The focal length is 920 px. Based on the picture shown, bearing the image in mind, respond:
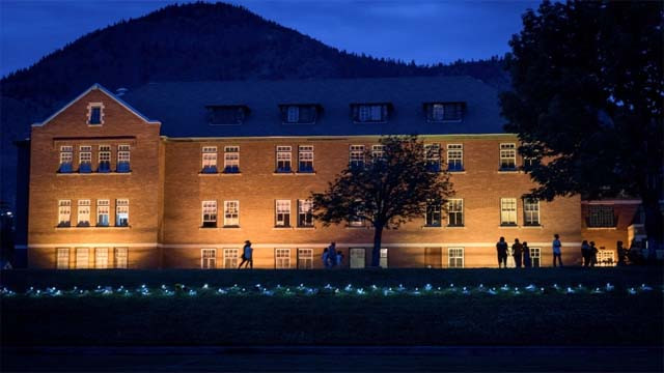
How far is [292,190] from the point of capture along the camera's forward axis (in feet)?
185

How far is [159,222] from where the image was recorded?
55219 millimetres

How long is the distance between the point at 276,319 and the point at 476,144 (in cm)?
3251

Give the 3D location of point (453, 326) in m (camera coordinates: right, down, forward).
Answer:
(3.26, 3.76, 24.61)

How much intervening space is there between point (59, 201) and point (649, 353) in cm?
4191

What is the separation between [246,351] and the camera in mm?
21984

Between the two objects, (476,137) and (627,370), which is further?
(476,137)

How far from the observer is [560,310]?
85.5ft

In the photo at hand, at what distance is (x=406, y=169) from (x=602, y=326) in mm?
23960

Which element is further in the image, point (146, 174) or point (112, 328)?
point (146, 174)

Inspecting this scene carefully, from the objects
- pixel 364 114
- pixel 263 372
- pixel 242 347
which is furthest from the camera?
pixel 364 114

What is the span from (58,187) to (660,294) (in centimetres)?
3819

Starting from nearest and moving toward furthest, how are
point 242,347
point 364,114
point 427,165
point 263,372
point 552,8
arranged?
point 263,372 < point 242,347 < point 552,8 < point 427,165 < point 364,114

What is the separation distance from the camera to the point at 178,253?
5591cm

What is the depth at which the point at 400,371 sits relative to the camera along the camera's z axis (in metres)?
17.9

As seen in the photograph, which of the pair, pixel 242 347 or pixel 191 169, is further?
pixel 191 169

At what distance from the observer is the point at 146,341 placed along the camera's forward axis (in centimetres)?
2362

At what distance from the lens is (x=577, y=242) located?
54.6m

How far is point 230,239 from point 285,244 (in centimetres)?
339

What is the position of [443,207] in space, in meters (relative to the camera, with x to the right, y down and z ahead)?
(6.38, 1.22, 52.66)

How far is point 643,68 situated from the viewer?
124 feet

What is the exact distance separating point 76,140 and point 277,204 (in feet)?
41.9

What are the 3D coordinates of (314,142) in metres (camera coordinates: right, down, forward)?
(-1.05, -2.71, 56.44)
